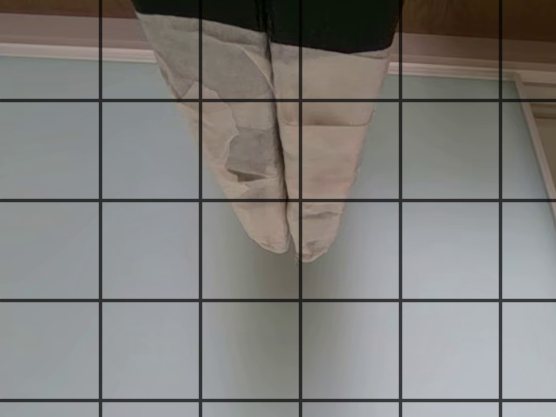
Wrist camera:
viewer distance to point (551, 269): 60.8 centimeters
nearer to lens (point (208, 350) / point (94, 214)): Point (208, 350)
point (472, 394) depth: 52.1 centimeters
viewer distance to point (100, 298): 60.0 centimeters
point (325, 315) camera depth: 58.1 centimeters
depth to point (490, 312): 57.7 centimeters
